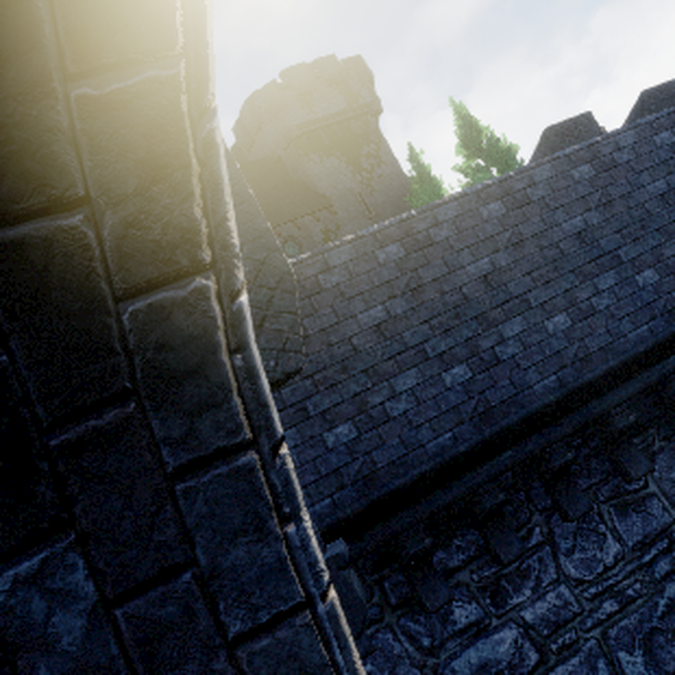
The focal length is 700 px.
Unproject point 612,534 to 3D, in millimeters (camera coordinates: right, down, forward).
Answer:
(3032, 2223, 8449)

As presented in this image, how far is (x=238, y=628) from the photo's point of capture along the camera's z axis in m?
1.26

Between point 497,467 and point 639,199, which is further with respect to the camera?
point 639,199

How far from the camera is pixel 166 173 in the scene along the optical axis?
97 cm

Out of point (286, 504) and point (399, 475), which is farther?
point (399, 475)

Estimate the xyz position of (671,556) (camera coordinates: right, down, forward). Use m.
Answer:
(3.73, 2.50, 8.66)

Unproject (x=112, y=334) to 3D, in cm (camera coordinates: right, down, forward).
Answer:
(-35, 0, 103)

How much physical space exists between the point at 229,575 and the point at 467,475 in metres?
6.55

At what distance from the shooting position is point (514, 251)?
8.44 meters

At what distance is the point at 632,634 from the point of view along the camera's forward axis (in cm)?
818

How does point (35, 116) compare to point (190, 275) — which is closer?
point (35, 116)

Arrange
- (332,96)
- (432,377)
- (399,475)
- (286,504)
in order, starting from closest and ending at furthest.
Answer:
(286,504)
(399,475)
(432,377)
(332,96)

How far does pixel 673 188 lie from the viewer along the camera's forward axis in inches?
380

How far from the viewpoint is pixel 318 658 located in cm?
131

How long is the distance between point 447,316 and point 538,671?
3796mm

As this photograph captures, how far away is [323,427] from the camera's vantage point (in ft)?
22.8

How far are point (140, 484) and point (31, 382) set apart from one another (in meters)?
0.27

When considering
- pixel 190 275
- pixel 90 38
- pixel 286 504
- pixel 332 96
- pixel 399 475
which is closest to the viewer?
pixel 90 38

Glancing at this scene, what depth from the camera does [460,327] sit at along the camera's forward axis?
25.8 ft

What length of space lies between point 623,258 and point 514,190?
1.58 m

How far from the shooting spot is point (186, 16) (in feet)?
2.82

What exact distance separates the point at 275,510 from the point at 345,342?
6.03 meters

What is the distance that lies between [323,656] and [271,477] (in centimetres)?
36
